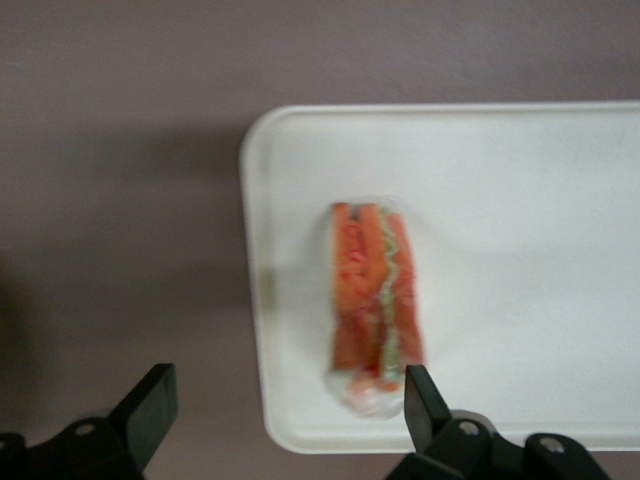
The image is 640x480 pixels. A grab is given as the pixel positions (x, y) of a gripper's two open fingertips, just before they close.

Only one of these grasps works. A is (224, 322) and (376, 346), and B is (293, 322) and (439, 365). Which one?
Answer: B

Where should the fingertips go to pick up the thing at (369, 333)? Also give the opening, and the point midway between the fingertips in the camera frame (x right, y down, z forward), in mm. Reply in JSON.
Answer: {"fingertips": [[308, 321], [440, 326]], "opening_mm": 67, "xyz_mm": [26, 40, 196]}

